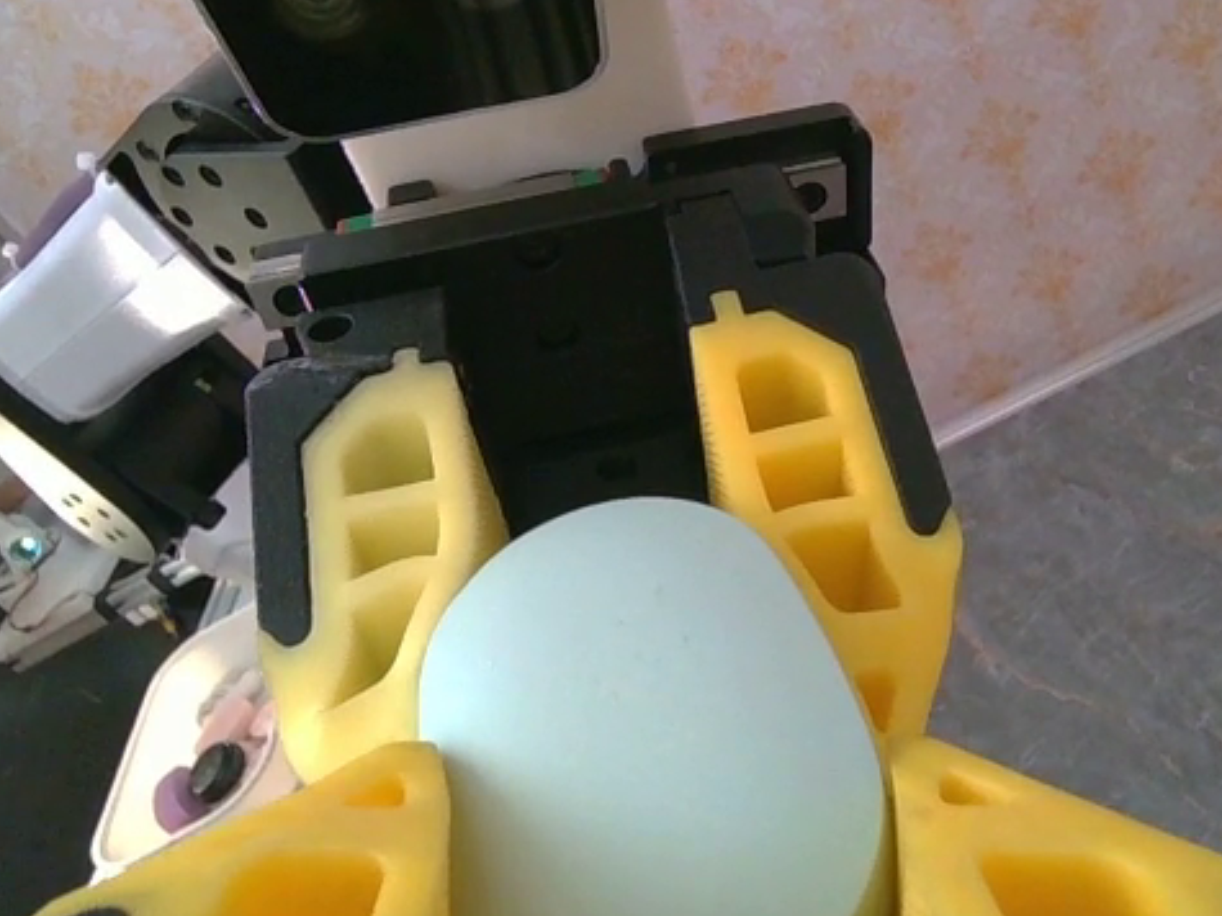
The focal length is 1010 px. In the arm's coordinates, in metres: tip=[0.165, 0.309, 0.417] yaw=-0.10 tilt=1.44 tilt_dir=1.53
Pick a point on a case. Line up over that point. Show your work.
Case: at (652, 762)
Spot straight below the gripper: (688, 794)
Offset right in the image ≈ 0.001 m
Offset up in the image ≈ -0.003 m
Image right, in the arm's axes = (cos(yaw), sin(yaw)) = (cos(-0.10), sin(-0.10)) = (0.995, -0.100)
Image up, in the arm's axes = (-sin(yaw), cos(yaw)) = (0.100, 0.995)
Move = offset right × image right + offset up × image up = 0.001 × (0.995, -0.100) + (-0.003) × (0.100, 0.995) = (0.001, -0.003) m
New position = tip + move = (0.165, 0.309) + (0.001, -0.003) = (0.166, 0.306) m
Length of the move = √(0.001² + (-0.003)²) = 0.003 m
Lined up before moving (within 0.02 m)? 0.003 < 0.02, so yes
